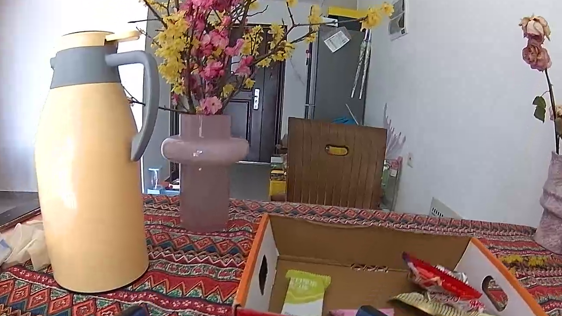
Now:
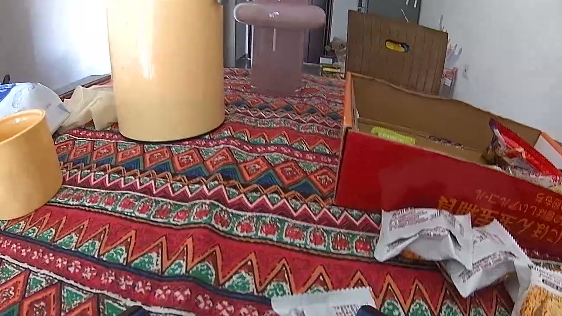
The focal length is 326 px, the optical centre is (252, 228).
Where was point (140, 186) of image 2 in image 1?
out of view
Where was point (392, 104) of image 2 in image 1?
[311, 239]
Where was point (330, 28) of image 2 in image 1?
[281, 125]
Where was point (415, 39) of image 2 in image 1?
[354, 141]
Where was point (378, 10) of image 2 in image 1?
[324, 106]
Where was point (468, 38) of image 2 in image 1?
[411, 126]
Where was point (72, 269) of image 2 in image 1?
out of view
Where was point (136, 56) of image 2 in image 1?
[60, 213]
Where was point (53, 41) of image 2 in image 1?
[16, 134]
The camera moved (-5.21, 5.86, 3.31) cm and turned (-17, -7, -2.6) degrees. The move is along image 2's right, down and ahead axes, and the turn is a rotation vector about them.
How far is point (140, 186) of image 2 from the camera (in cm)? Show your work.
Same point in image 1: out of view, so can't triangulate
Depth ≈ 28.2 cm
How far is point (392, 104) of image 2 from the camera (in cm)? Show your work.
Same point in image 1: (311, 239)
Lens distortion: too large to triangulate
Depth ≈ 39.6 cm
